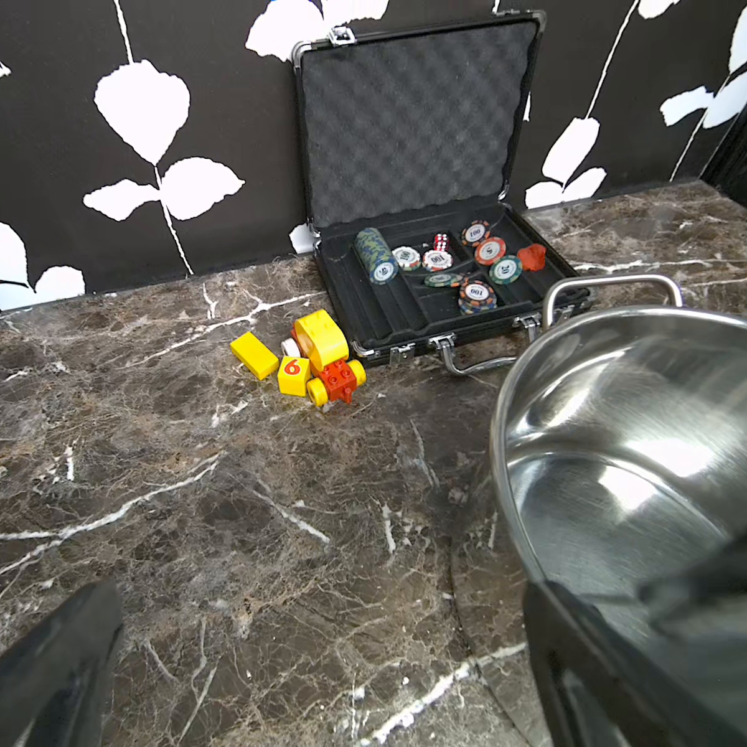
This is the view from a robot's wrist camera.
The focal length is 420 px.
Project the fingertip-to-handle seen at (655, 278) vector onto the approach axis: how long is it?
1) 23 cm
2) 46 cm
Answer: 1)
How far do I shift left or right to line up with the yellow block seen at (248, 348)?
1) right by 8 cm
2) left by 8 cm
Answer: 2)
Report the depth value at the yellow block seen at (248, 348).
1) 32 cm
2) 49 cm
3) 75 cm
4) 21 cm
Answer: 2)
